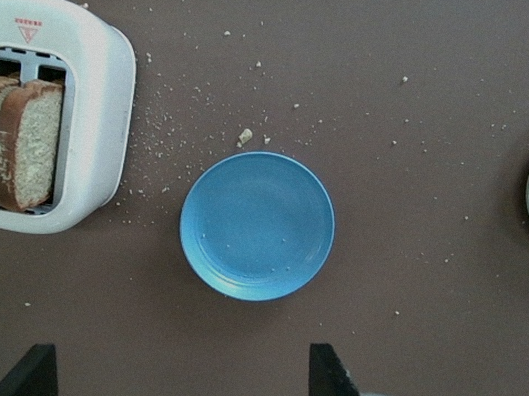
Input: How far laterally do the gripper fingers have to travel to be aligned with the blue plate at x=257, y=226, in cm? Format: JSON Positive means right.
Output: {"right_cm": 7.1}
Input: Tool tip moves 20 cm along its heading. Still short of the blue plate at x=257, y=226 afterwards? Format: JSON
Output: {"estimate": true}
